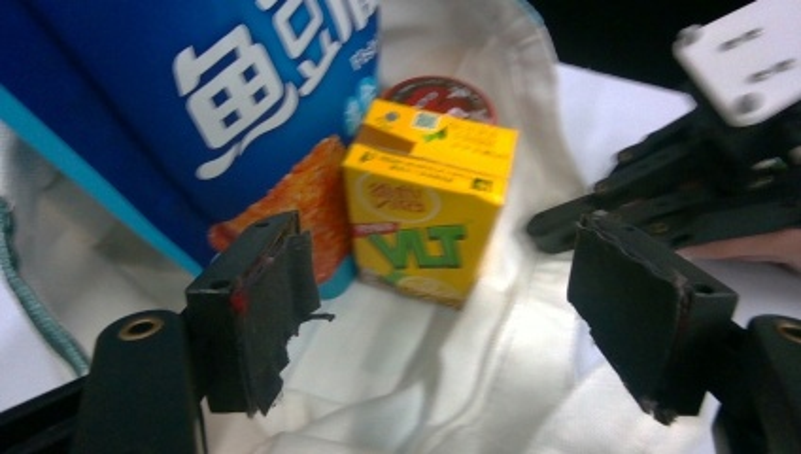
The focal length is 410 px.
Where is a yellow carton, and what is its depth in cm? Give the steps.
Location: (429, 159)
Edge pixels: (347, 186), (494, 220)
Apparent size = sqrt((494 - 347)**2 + (220 - 186)**2) = 151 px
Physical size ~ 6.1 cm
Distance from the camera = focal length * physical size / apparent size = 410 * 6.1 / 151 = 16.6 cm
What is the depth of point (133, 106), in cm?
10.1
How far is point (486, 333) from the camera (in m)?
0.180
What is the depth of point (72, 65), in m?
0.087
